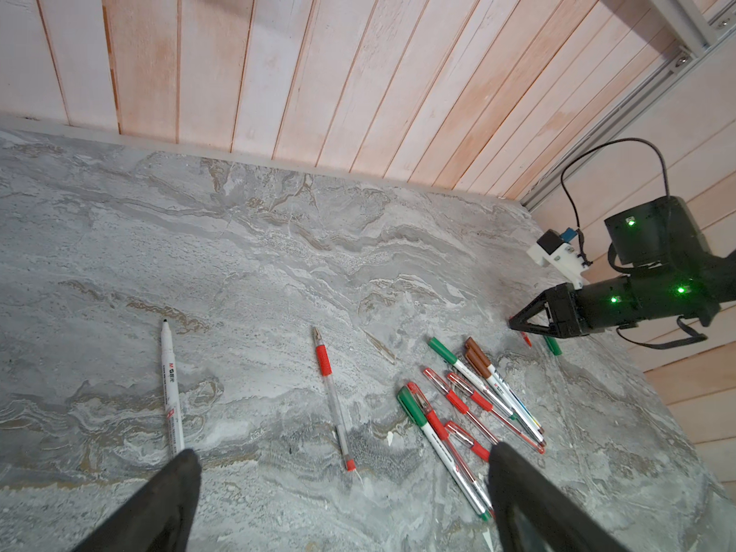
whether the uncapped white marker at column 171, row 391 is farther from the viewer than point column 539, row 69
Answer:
No
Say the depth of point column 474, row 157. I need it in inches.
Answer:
Around 27.0 in
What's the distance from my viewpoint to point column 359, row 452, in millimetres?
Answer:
Around 295 mm
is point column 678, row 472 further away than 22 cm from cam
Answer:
Yes
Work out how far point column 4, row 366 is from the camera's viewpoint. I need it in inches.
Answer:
Around 7.9 in
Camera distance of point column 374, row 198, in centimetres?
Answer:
Around 53.5 cm
